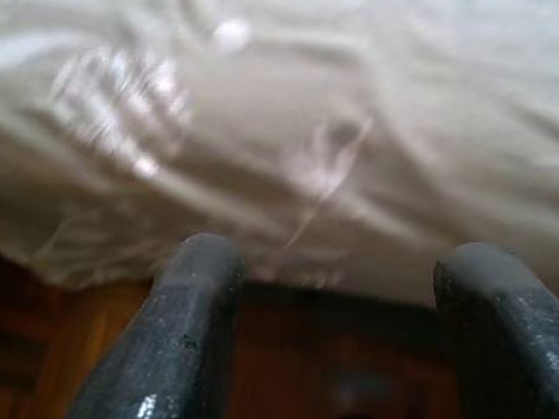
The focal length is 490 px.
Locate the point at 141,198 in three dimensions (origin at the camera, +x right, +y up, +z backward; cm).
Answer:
(-8.8, 0.7, -31.5)

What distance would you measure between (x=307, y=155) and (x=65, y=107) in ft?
0.490

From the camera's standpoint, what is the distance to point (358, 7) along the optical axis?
305 millimetres

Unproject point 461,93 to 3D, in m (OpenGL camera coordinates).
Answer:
(0.107, 0.069, -0.287)

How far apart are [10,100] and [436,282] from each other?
29.7 centimetres

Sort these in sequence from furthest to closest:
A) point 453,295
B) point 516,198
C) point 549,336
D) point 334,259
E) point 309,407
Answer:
point 309,407
point 334,259
point 516,198
point 453,295
point 549,336

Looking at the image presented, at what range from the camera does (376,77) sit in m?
0.292

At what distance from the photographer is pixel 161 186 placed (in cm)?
30.7

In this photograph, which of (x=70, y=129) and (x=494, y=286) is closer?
(x=494, y=286)

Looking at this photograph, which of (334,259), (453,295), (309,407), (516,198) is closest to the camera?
(453,295)

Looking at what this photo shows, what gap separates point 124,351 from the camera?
0.206ft

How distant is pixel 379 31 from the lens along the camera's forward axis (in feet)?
0.983

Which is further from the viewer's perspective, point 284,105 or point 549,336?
point 284,105

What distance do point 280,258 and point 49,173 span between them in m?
0.158

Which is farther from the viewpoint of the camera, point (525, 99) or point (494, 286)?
point (525, 99)

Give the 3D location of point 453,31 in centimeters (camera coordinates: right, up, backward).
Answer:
(10.6, 10.8, -29.7)

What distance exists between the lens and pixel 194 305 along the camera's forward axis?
7.1 cm

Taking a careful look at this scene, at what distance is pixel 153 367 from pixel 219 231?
26.8 centimetres

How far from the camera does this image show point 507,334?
6.8 cm

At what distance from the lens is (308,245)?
1.036ft

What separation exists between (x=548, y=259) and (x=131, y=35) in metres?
0.288

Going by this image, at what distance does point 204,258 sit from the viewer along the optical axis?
3.41 inches
